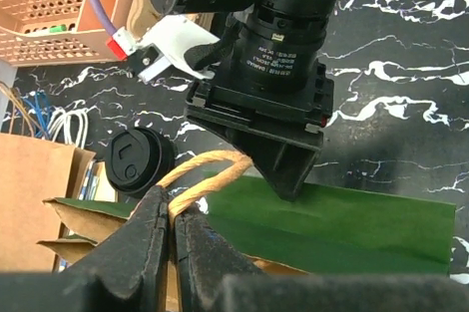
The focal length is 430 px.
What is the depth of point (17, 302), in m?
0.032
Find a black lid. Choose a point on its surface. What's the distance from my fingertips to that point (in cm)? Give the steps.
Where the fingertips would meet: pixel (170, 195), depth: about 14.9 cm
Black lid: pixel (140, 152), depth: about 52.3 cm
Ahead = object depth - fingertip depth = 52.3 - 14.9 = 37.4 cm
Right of the fingertips: about -4.3 cm
Down from the fingertips: about -0.8 cm
Total distance = sqrt(ahead^2 + right^2 + down^2) = sqrt(37.4^2 + (-4.3)^2 + (-0.8)^2) = 37.7 cm
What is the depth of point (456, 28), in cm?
40.9
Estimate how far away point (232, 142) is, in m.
0.323
